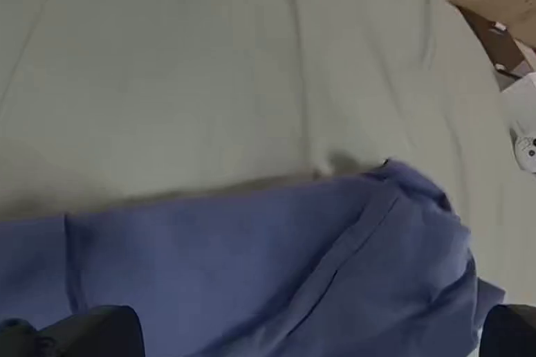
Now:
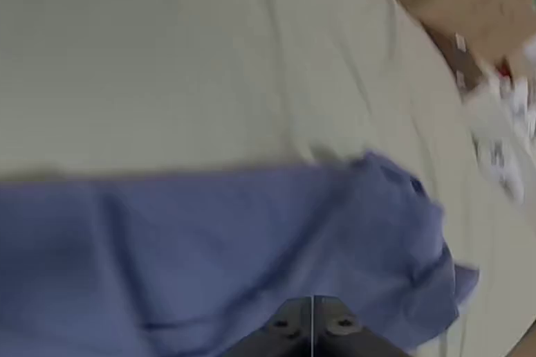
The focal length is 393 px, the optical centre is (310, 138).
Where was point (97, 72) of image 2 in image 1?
[100, 88]
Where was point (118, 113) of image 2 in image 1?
[122, 132]
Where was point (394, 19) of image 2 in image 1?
[430, 7]
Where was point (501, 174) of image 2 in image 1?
out of view
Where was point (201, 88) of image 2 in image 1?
[212, 98]
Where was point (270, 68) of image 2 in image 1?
[290, 70]
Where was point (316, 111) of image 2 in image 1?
[338, 115]
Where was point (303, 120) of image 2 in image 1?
[323, 126]
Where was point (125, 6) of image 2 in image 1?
[132, 12]
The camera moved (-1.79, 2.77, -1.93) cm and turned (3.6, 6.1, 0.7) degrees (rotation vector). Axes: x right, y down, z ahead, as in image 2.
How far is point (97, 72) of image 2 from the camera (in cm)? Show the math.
Match in image 1: (100, 88)
Lens distortion: too large to triangulate
Estimated depth ≈ 23.7 cm
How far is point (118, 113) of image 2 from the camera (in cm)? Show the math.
Match in image 1: (122, 132)
Lens distortion: too large to triangulate
Estimated depth ≈ 23.4 cm
